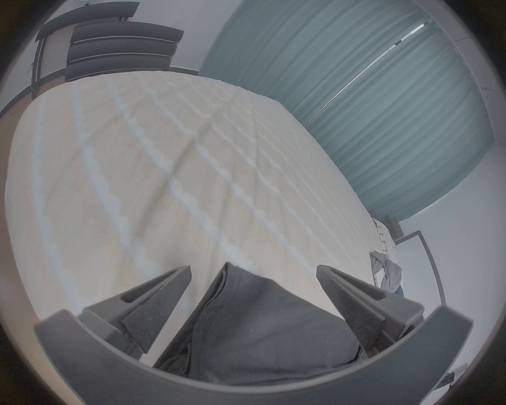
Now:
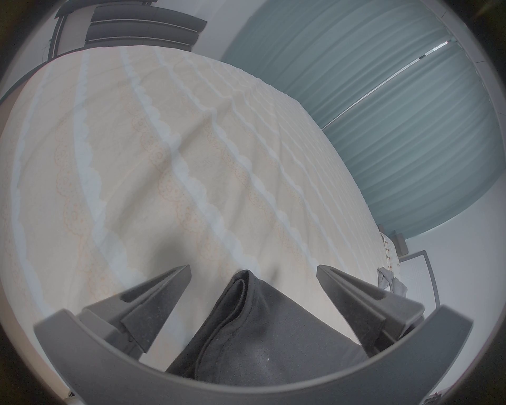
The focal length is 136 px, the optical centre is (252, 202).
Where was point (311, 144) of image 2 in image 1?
[290, 144]
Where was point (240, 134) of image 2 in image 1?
[220, 150]
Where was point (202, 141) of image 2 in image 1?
[189, 162]
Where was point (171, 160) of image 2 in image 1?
[168, 181]
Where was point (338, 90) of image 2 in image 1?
[318, 85]
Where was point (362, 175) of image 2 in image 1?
[349, 165]
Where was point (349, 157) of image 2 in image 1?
[335, 149]
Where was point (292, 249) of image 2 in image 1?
[270, 239]
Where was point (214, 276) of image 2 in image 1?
[207, 261]
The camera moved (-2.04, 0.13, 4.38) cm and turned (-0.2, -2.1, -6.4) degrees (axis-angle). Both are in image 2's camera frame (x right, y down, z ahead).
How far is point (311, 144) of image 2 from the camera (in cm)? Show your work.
Same point in image 1: (290, 144)
Lens distortion: too large to triangulate
Estimated depth ≈ 44.2 cm
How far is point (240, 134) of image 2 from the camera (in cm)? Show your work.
Same point in image 1: (220, 150)
Lens distortion: small
Without the rotation = (220, 150) rotated by (0.2, 2.1, 6.4) degrees = (231, 147)
Disparity in y = 147 - 134 = 13 px
Pixels from centre = 147 - 202 = -55 px
Depth = (focal length * move down - pixels from centre * move ahead) / disparity = (136 * 0.13 - (-55) * 4.38) / 13 = (17.68 - (-240.9)) / 13 = 258.58 / 13 = 19.9 cm
